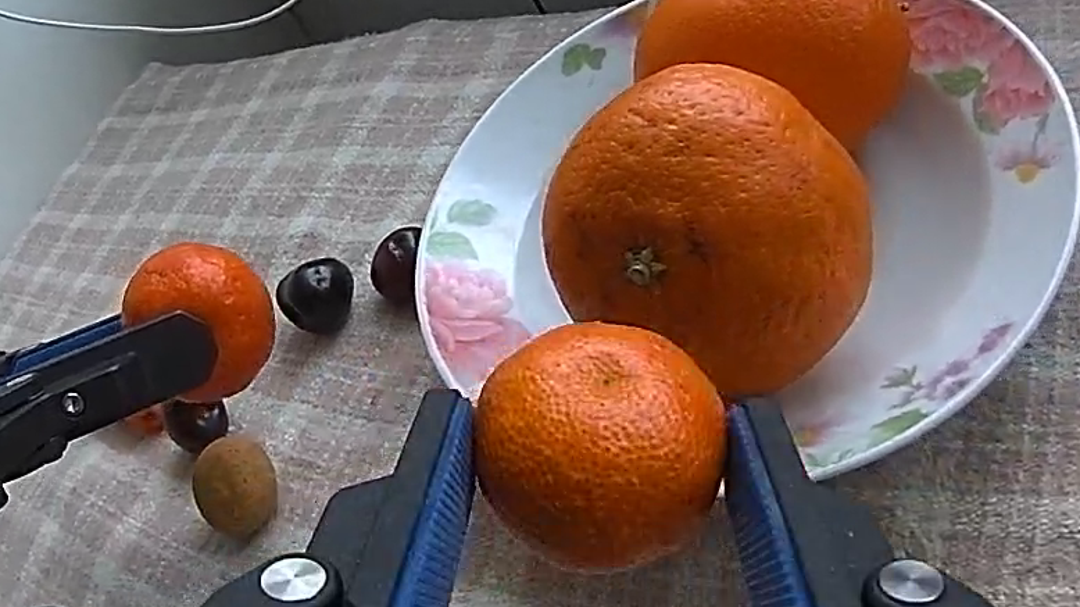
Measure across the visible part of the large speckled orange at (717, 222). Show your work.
Physical size ≈ 7.0 cm
Opposite edges: (568, 146), (863, 297)
Size in the image = √((863 − 568)² + (297 − 146)²) = 331 px
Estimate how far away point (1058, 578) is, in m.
0.147
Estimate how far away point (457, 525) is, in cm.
10.2
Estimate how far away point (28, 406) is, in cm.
15.0
